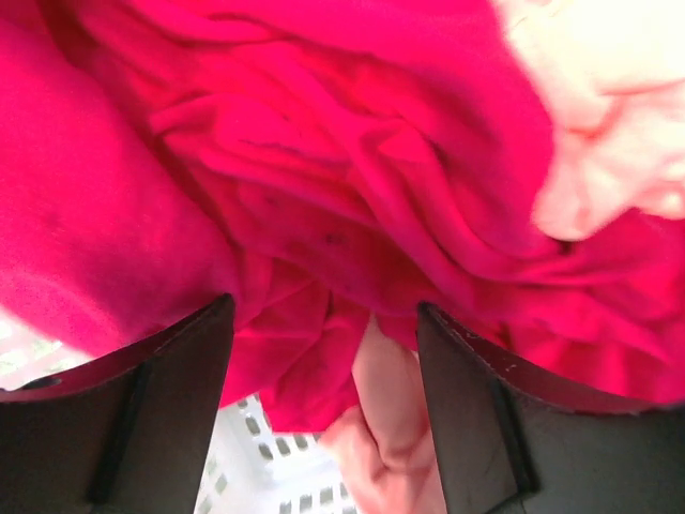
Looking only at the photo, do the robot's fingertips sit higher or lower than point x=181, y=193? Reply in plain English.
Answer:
The robot's fingertips are lower in the photo.
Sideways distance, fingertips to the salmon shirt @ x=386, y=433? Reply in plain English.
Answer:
Measured sideways from the fingers, the position of the salmon shirt @ x=386, y=433 is 26 mm right.
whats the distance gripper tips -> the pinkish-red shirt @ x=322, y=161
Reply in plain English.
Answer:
From the end effector fingertips to the pinkish-red shirt @ x=322, y=161 it is 58 mm.
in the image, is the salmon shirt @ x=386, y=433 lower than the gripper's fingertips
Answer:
Yes.
